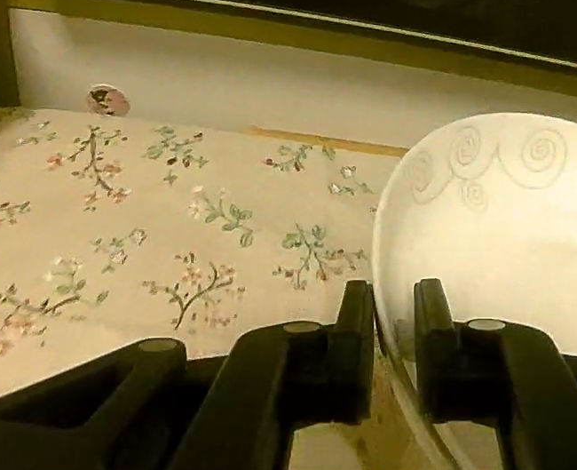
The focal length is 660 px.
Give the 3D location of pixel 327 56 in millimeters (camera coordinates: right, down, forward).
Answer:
(24, -114, 410)

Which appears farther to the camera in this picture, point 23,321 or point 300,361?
point 23,321

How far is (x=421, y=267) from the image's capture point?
7.38 inches

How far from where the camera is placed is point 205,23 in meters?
0.393

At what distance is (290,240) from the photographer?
0.391 m

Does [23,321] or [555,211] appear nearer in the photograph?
[555,211]

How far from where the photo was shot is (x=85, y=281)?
1.148 feet

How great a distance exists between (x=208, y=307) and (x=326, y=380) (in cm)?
25.9

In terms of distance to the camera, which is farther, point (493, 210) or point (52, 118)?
point (52, 118)

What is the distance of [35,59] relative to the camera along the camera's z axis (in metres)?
0.416

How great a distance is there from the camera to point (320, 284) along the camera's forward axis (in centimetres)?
37.7

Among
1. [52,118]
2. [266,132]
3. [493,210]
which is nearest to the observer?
[493,210]

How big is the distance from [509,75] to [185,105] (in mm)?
220

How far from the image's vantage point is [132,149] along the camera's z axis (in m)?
0.406

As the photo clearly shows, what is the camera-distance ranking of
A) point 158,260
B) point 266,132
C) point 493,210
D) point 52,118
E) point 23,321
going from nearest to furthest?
point 493,210 < point 23,321 < point 158,260 < point 52,118 < point 266,132

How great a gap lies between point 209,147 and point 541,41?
21.4 cm

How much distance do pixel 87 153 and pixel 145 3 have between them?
9.9 centimetres

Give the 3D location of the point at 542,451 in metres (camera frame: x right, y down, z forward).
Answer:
(0.027, 0.025, 0.067)

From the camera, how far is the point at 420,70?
16.33 inches

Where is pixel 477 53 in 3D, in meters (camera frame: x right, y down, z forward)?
(0.121, -0.117, 0.403)

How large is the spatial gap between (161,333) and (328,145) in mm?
182

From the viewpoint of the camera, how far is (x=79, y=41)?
15.90 inches

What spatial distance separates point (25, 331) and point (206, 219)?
0.127 meters
